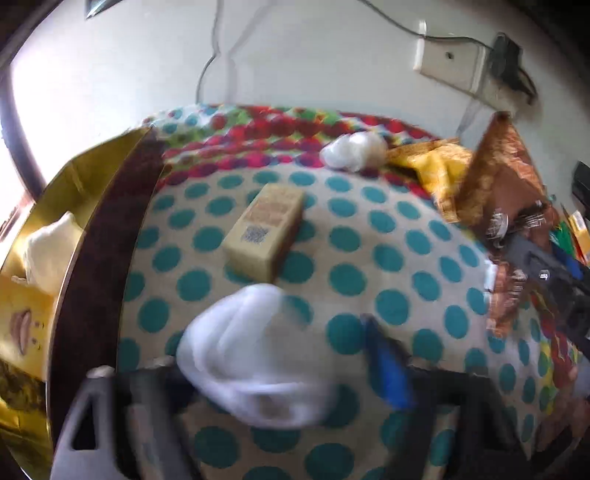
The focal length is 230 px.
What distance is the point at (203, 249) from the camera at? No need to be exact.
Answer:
Close to 6 in.
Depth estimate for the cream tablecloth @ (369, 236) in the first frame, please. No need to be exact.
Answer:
6 in from the camera.
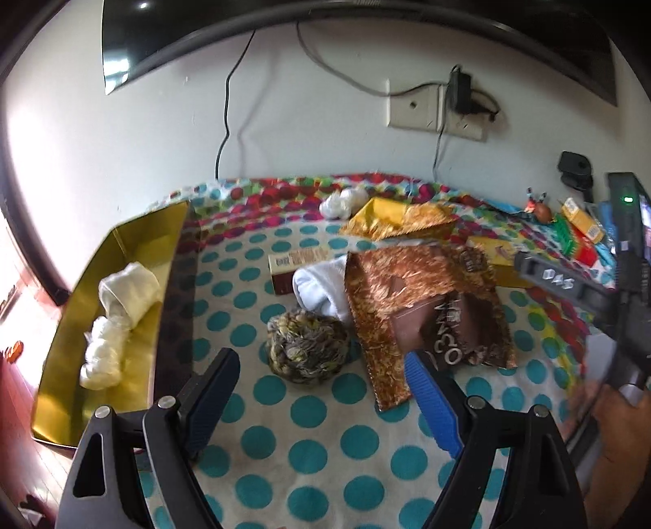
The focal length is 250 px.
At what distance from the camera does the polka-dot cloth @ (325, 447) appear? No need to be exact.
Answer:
I'd estimate 5 in.
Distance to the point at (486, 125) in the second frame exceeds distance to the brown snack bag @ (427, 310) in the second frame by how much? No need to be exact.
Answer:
6 in more distance.
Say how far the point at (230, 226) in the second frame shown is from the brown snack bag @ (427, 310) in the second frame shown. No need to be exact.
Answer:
Somewhere around 12 in.
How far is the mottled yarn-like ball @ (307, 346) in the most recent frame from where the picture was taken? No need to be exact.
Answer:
About 6 in from the camera.
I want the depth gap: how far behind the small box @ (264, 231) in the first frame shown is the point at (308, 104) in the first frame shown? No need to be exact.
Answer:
Something like 6 in.
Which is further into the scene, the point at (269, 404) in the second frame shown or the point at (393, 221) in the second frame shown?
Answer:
The point at (393, 221) in the second frame shown is the farther one.
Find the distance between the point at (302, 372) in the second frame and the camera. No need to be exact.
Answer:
6 in, roughly.
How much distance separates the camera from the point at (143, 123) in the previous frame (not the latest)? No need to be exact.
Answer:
It's 11 in away.
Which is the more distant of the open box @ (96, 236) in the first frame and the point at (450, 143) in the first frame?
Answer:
The point at (450, 143) in the first frame is more distant.
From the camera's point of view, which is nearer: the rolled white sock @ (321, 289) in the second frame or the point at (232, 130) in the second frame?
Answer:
It's the rolled white sock @ (321, 289) in the second frame.
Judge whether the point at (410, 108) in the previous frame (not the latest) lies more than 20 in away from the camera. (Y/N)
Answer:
N
